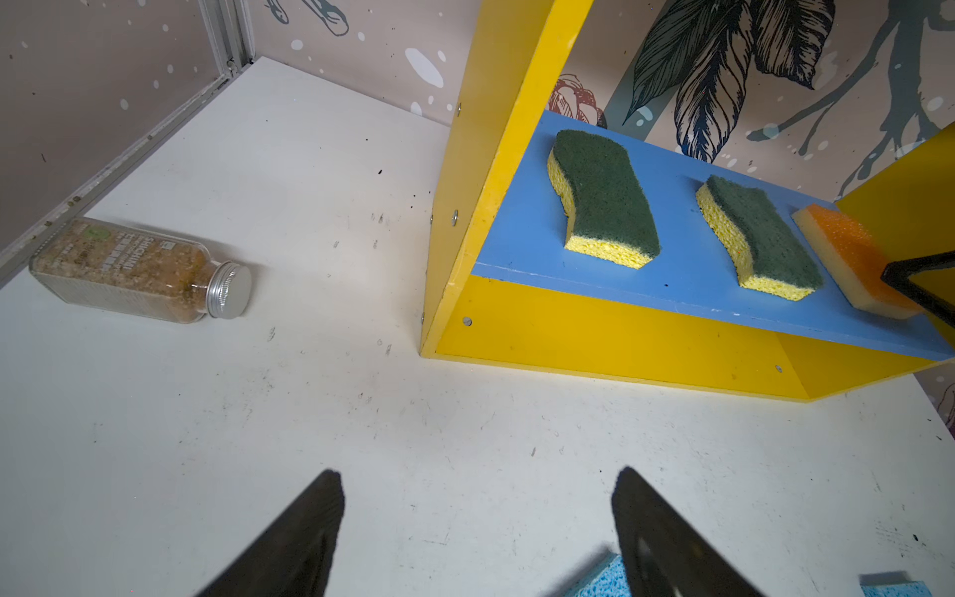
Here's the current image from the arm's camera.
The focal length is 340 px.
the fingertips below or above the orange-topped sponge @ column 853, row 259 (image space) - below
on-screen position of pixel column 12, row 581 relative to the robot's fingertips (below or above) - below
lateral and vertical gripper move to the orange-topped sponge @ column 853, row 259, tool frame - right by 38 cm, down by 3 cm
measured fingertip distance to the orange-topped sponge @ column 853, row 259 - 45 cm
